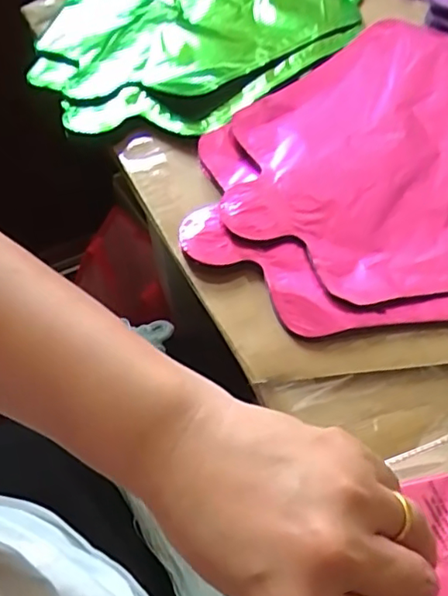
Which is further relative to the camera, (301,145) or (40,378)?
(301,145)

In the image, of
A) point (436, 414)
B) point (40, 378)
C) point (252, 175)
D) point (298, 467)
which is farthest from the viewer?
point (252, 175)

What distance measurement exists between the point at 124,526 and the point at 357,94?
372mm

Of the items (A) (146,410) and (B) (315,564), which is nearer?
(B) (315,564)

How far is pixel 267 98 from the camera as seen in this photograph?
1.359 ft

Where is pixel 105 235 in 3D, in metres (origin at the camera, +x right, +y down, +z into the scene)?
(-0.171, -0.087, 0.834)

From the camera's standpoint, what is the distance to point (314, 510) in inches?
7.34

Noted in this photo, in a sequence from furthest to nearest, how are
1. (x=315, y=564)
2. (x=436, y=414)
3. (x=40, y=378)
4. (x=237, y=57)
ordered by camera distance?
1. (x=237, y=57)
2. (x=436, y=414)
3. (x=40, y=378)
4. (x=315, y=564)

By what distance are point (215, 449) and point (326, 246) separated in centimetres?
17.2

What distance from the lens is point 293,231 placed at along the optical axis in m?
0.35

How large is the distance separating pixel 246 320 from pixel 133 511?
23.1cm

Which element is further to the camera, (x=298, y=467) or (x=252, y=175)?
(x=252, y=175)

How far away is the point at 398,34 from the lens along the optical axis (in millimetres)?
462

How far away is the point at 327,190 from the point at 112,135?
0.511ft

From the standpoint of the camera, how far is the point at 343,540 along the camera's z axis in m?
0.18

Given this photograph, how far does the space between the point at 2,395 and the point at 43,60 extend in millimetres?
315

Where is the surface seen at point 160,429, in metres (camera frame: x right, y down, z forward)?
(-0.023, 0.049, 0.210)

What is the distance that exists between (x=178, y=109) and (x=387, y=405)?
249mm

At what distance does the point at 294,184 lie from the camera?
36.6 cm

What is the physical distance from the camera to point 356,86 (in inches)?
16.65

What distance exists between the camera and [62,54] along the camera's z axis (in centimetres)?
45.8

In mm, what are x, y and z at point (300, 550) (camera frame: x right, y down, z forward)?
(24, 80, 180)

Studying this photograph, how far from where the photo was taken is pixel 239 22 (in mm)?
486
